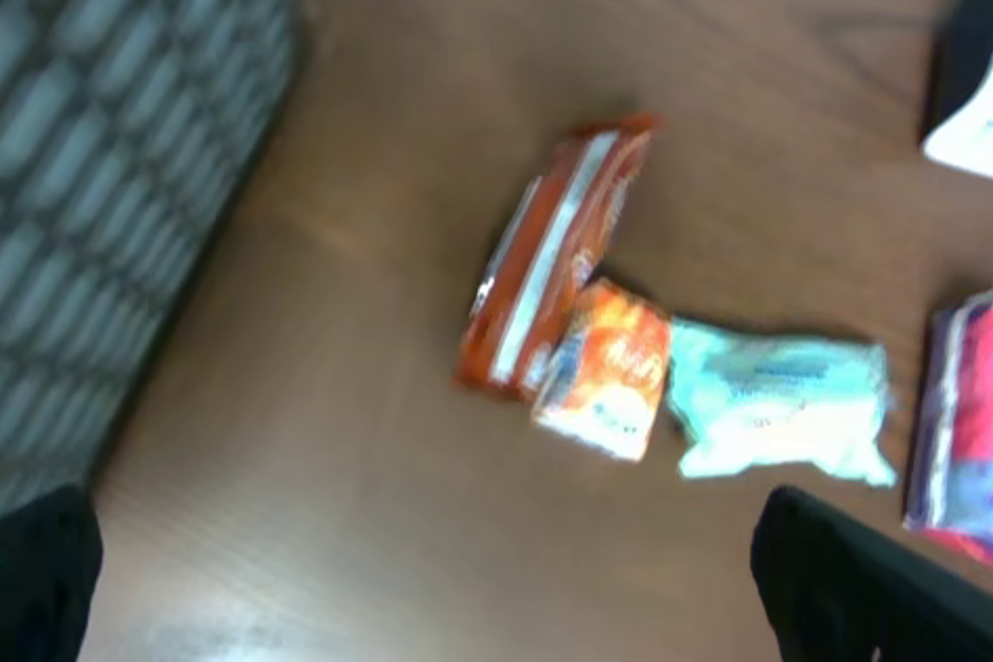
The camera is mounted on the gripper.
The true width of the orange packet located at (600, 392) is 5.4 cm.
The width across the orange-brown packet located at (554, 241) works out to 4.9 cm.
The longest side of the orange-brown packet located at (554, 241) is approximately 15.4 cm.
